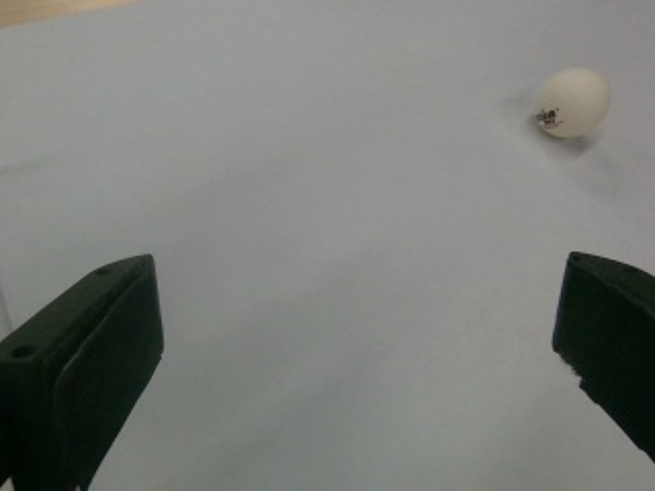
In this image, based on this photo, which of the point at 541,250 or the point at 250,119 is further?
the point at 250,119

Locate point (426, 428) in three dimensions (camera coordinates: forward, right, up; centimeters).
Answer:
(17.0, 3.8, -7.0)

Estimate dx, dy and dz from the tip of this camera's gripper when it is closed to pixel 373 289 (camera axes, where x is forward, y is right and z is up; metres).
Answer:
(0.088, 0.014, -0.013)

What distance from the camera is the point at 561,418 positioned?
0.593ft

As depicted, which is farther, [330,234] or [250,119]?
[250,119]

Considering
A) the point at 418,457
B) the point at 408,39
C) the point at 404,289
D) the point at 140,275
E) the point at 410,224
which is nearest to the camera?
the point at 140,275

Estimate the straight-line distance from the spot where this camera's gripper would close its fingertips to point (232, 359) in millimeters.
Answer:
84

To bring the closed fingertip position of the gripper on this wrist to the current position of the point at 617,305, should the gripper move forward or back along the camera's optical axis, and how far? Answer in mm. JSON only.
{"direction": "back", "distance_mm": 45}

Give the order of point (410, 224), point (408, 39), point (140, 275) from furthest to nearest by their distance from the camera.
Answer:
point (408, 39) > point (410, 224) > point (140, 275)

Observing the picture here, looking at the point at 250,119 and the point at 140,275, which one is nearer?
the point at 140,275

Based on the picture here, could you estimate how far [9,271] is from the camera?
18.0cm

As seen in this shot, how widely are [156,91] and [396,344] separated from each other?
19.5cm

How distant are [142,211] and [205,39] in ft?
0.470

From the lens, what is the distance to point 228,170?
0.747 ft

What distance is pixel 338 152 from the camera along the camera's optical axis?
0.247 metres

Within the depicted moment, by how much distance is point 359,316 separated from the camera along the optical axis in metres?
0.192

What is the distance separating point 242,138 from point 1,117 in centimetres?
12.6

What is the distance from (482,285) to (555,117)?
0.122 meters

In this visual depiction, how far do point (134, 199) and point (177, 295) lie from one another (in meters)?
0.058

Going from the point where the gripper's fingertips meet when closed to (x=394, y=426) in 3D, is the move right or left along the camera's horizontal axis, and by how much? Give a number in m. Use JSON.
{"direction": "right", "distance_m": 0.019}

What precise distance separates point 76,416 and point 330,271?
0.147 m

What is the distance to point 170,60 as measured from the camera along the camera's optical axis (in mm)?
269

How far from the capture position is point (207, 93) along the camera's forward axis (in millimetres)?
258

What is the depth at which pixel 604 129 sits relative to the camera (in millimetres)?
294

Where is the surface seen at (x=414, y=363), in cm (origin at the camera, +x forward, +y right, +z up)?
(18.4, 3.6, -4.9)

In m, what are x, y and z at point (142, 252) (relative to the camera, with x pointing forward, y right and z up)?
(0.195, -0.083, -0.003)

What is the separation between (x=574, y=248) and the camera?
0.760 ft
